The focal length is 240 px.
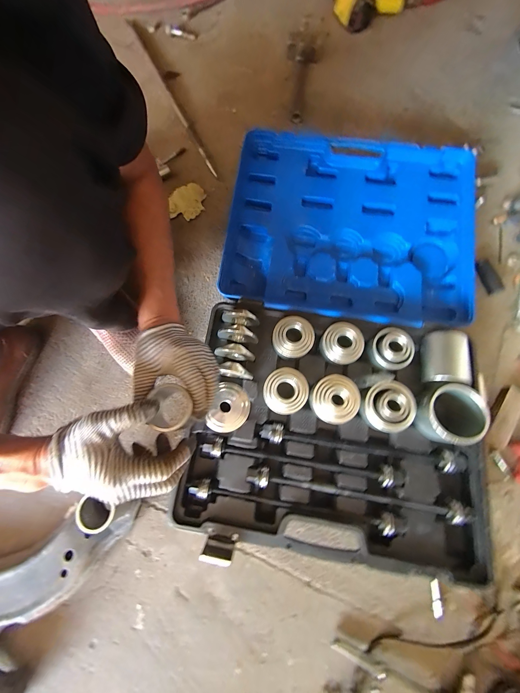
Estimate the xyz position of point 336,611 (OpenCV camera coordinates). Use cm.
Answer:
(12.5, 43.3, 39.9)

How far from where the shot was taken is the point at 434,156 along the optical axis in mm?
533

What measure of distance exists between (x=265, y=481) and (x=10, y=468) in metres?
0.32

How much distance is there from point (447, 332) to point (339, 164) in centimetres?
42.9

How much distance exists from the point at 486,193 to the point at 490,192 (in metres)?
0.01

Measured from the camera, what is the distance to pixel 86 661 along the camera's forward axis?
393 mm

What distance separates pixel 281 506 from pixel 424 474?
244 mm

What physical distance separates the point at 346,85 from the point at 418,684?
4.194 ft

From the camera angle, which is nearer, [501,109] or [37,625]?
[37,625]

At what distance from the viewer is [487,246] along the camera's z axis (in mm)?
560

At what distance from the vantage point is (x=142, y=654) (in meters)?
0.39

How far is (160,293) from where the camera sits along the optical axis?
348 millimetres

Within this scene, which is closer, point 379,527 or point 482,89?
point 379,527

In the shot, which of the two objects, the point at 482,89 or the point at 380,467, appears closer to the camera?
the point at 380,467

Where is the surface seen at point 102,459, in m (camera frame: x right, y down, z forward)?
(-0.158, 0.113, 0.244)

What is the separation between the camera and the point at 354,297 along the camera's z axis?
1.680ft

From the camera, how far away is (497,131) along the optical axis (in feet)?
2.06

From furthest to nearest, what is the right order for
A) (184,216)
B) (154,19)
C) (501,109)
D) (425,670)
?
(154,19) > (501,109) > (184,216) > (425,670)

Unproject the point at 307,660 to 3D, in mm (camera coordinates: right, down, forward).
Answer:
(75, 497, 387)

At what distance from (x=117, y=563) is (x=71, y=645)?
0.13m

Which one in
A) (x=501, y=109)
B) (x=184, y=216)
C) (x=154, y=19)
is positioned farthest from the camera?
(x=154, y=19)

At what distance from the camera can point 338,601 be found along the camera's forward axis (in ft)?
1.32

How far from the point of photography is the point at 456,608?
397 mm
